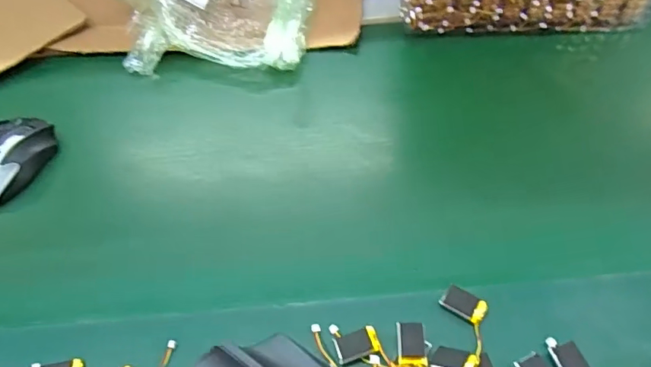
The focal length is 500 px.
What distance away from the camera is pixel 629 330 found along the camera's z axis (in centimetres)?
37.8

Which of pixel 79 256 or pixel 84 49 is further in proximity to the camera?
pixel 84 49

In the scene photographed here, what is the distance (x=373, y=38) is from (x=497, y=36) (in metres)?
0.16

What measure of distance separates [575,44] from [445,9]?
16.5 cm

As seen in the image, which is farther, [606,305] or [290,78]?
[290,78]

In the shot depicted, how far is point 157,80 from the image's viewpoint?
63.8cm

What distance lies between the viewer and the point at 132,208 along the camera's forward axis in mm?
596

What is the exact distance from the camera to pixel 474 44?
2.150 feet

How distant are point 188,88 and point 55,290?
28.9 cm

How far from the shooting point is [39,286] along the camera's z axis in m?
0.59

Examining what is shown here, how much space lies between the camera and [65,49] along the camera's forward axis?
0.68 metres

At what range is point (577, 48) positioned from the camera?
622 mm

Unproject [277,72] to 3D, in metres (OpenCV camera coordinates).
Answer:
(-0.060, -0.138, 0.629)

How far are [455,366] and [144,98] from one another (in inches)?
18.54

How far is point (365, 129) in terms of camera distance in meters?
0.57

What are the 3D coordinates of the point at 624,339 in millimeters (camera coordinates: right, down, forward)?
(223, 116, 377)

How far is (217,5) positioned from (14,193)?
33.9cm

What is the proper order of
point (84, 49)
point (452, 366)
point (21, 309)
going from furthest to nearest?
1. point (84, 49)
2. point (21, 309)
3. point (452, 366)

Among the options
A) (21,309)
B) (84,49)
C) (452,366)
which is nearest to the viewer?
(452,366)

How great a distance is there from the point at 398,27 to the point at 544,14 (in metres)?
0.18

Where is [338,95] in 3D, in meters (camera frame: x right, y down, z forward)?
(0.016, -0.108, 0.618)

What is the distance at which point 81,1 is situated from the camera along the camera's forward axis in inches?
29.09

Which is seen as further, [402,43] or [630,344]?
[402,43]
